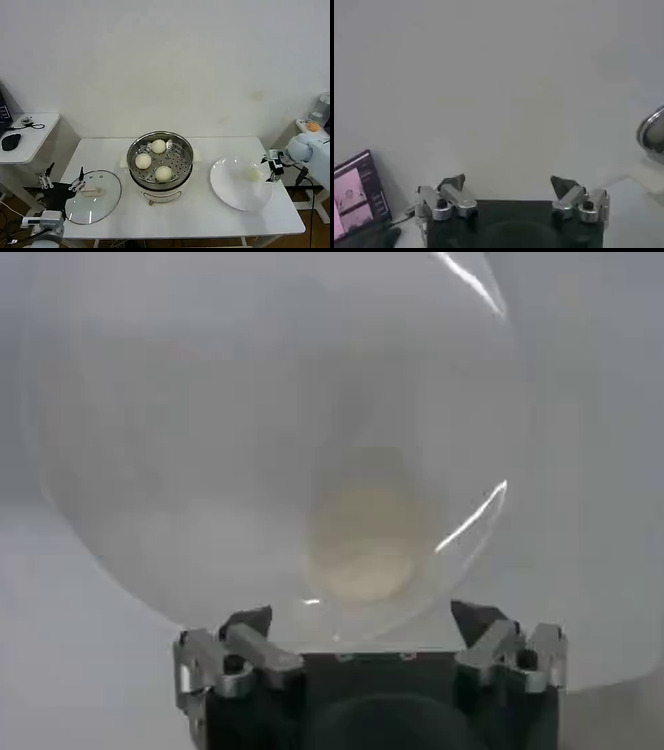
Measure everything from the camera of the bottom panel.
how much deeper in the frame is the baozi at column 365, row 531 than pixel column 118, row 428 4.7 centimeters
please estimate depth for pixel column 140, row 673 27.6 centimeters
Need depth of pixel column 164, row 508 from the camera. 27.0 centimeters
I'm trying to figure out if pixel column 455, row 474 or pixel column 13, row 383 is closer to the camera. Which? Pixel column 13, row 383
